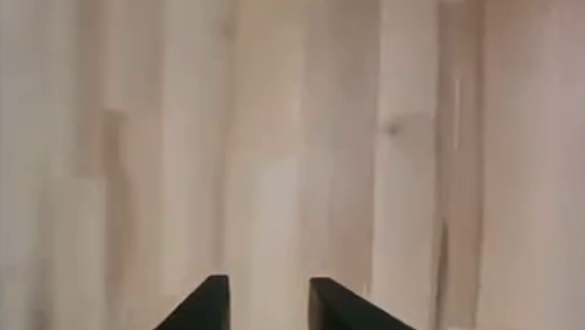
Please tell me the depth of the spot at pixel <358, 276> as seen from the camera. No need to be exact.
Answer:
32cm
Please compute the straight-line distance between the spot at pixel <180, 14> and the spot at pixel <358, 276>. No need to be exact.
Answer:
20cm
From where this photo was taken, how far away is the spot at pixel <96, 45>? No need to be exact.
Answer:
35cm
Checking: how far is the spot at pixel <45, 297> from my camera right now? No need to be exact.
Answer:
36cm
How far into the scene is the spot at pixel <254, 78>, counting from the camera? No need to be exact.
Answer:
33cm
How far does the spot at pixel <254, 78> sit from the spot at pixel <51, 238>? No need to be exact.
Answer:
18cm
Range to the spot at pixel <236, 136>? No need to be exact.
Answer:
33cm
